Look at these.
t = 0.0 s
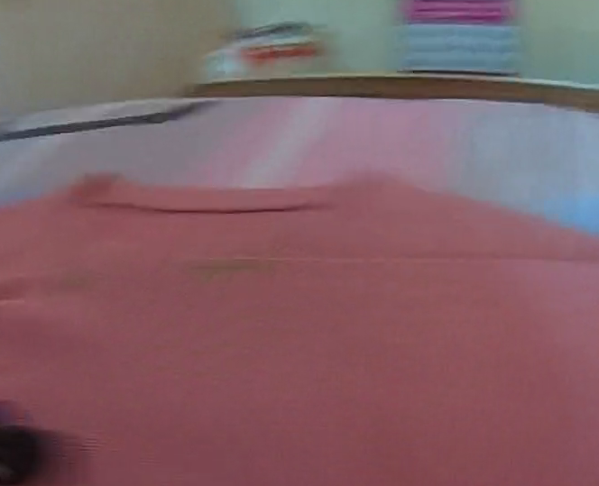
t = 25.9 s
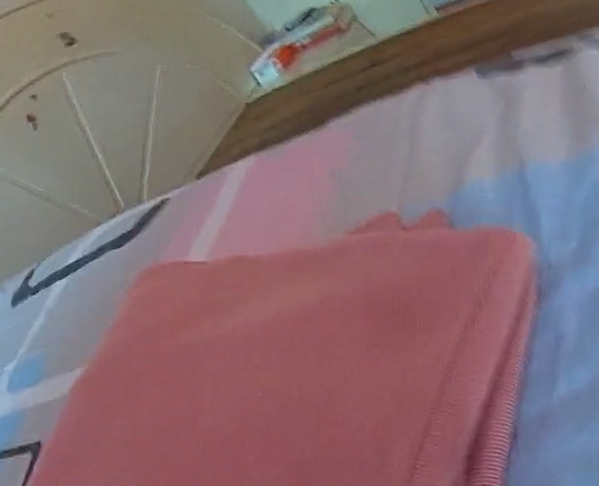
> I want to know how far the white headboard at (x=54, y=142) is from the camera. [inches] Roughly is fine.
61 inches
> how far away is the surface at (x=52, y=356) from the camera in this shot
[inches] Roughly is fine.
21 inches
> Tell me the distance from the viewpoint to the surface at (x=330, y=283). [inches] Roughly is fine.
11 inches
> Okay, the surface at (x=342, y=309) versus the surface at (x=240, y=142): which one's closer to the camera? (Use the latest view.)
the surface at (x=342, y=309)
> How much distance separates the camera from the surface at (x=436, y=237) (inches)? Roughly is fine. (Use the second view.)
11 inches
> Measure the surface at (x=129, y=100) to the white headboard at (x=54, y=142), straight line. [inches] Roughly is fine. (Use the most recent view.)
12 inches
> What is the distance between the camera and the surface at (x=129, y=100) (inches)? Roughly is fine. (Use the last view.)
71 inches
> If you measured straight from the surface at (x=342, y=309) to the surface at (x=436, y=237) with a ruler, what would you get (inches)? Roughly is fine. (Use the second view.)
2 inches
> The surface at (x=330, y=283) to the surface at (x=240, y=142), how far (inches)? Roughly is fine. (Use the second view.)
67 inches
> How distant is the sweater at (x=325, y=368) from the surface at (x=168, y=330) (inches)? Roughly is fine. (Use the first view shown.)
3 inches
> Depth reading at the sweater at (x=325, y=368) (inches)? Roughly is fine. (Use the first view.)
10 inches
